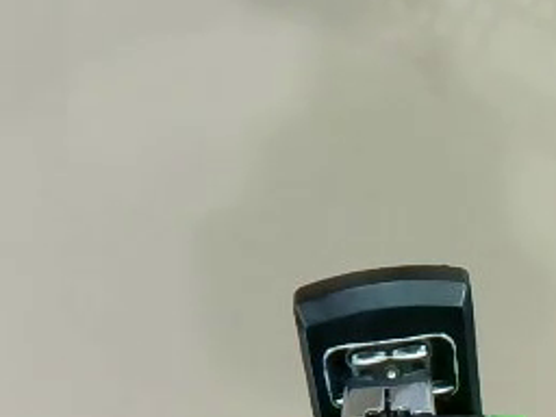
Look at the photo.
[INFO] the surface at (166, 185) distance from viewpoint (mm): 391
[INFO] the black stapler at pixel (387, 348) distance from viewpoint (mm): 135
[INFO] the surface at (350, 289) distance from viewpoint (mm): 135
